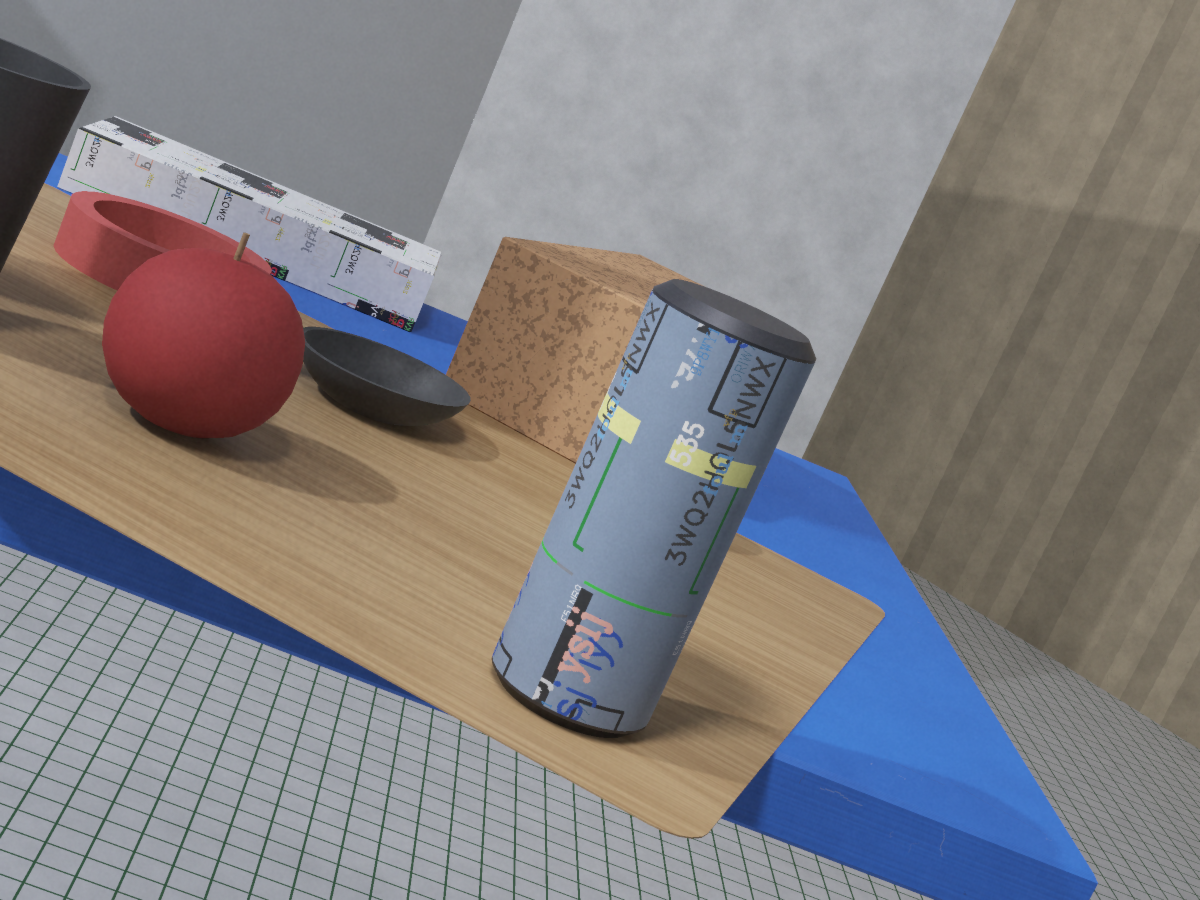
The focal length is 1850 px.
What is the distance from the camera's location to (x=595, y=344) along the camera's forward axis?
2.834ft

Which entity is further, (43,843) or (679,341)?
(43,843)

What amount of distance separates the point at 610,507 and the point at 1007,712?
10.652 ft

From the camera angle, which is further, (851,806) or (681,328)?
(851,806)

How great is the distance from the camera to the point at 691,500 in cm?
53.6

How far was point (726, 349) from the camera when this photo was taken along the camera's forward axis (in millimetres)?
525

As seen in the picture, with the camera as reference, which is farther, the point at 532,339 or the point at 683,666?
the point at 532,339

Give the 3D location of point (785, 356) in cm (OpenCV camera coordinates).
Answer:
(5.3, -2.7, 52.9)

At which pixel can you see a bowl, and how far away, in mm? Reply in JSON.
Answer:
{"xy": [384, 373], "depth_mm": 840}

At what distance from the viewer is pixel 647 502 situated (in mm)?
536

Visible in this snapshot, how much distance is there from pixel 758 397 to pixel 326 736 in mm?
1814

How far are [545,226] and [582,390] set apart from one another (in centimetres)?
181.0

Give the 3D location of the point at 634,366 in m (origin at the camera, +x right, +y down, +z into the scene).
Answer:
(0.010, -0.024, 0.540)

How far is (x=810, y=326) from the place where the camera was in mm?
2703

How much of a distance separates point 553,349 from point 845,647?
20.8 cm

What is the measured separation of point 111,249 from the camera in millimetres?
819

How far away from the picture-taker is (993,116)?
4456 mm

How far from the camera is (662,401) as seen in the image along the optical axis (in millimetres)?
531
